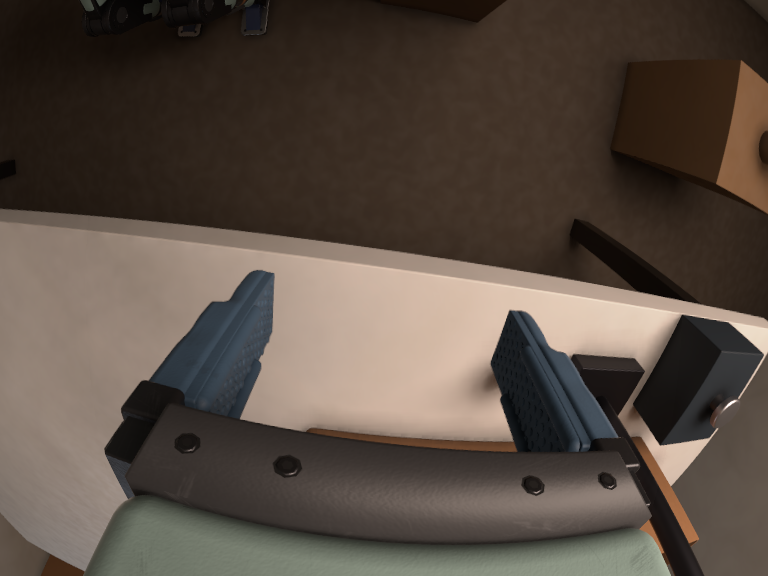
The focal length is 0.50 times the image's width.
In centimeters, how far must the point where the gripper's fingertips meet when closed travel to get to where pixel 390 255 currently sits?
24.9

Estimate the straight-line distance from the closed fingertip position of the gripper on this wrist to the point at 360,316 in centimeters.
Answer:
24.0

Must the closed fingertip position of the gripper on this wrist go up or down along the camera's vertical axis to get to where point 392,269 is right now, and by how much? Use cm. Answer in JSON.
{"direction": "up", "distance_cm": 3.2}

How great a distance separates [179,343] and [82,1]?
2.564ft

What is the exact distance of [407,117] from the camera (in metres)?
0.97

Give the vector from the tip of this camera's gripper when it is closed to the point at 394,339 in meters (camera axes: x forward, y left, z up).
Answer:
(0.251, -0.009, -0.042)

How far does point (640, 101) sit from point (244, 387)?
120.4 centimetres

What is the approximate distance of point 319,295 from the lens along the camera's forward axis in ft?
1.24

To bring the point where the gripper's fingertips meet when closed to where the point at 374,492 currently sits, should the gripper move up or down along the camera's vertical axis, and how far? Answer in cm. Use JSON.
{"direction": "down", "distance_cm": 1.9}

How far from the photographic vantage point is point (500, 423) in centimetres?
47.1

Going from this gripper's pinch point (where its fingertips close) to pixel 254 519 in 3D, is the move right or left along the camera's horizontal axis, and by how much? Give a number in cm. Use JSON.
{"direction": "left", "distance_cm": 2.1}

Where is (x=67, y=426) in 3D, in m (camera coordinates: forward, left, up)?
(0.494, 0.580, -0.254)

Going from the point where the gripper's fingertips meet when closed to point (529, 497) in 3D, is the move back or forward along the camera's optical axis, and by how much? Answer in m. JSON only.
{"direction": "back", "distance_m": 0.097}

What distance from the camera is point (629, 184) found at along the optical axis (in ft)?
3.44

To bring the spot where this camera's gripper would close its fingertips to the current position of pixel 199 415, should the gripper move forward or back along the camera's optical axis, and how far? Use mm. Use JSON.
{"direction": "back", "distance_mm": 92}

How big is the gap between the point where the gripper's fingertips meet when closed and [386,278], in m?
0.22

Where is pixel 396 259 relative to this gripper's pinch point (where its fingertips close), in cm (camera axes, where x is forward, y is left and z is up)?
(23.7, -1.1, 4.3)

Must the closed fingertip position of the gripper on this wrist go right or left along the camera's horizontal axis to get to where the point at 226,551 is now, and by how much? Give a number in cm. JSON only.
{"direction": "left", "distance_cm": 2.3}

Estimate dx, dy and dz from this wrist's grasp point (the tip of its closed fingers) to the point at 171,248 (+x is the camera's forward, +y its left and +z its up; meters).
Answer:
(0.198, 0.223, 0.055)

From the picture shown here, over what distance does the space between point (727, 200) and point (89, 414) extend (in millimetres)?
2032
